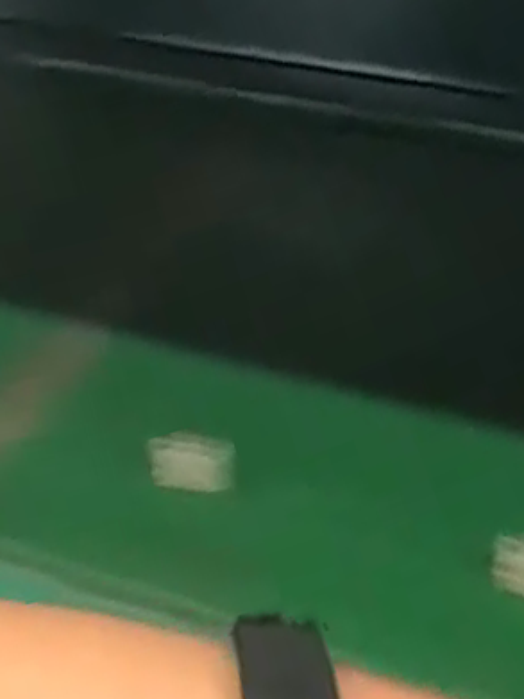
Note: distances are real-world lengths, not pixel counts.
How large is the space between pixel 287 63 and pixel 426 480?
41.9cm

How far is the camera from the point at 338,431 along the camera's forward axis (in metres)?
0.510

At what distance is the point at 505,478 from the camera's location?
0.493 metres

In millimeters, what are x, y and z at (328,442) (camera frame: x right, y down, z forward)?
(29, 40, 510)

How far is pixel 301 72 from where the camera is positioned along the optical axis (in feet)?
2.647

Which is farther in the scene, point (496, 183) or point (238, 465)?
point (496, 183)

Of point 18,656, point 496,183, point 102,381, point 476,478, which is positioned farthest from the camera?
point 496,183

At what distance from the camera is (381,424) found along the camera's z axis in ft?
1.660

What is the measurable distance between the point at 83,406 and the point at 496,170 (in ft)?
1.012

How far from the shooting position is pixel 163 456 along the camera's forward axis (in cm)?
50.5

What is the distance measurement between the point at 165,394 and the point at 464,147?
0.290 metres

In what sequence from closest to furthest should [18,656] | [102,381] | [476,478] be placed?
1. [18,656]
2. [476,478]
3. [102,381]

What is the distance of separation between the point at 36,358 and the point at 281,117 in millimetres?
281

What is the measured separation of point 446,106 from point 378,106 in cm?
4.9

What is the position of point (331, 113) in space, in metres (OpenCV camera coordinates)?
(0.046, -0.157, 0.759)

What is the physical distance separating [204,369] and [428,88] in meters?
0.331

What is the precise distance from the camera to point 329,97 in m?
0.777

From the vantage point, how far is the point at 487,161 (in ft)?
2.327

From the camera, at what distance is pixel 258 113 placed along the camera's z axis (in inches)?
30.63

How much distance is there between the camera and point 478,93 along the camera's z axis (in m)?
0.773

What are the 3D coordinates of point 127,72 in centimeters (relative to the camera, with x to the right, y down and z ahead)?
(-10.0, -20.6, 84.9)

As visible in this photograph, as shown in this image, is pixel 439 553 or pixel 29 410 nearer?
pixel 439 553
